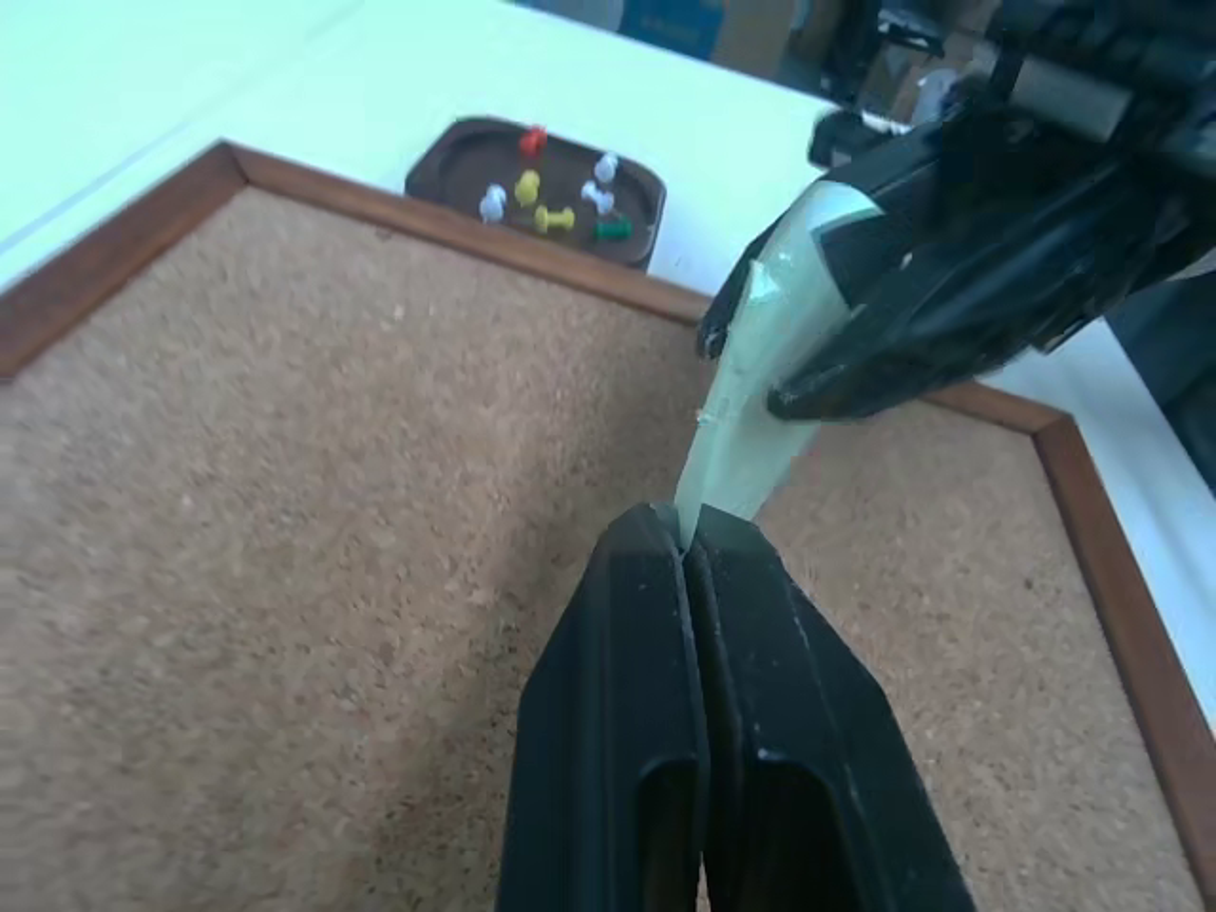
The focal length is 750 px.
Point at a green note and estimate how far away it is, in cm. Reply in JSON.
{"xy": [755, 371], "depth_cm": 10.9}
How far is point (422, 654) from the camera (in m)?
0.14
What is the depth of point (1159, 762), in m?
0.16
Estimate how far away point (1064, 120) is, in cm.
12.3
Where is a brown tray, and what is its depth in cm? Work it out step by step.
Pixel: (432, 183)
Edge pixels: (429, 148), (659, 220)
Size in the image = sqrt((659 - 429)^2 + (220 - 148)^2) = 241 px
Physical size: about 8.7 cm
Depth = focal length * physical size / size in the image = 750 * 8.7 / 241 = 27.1 cm
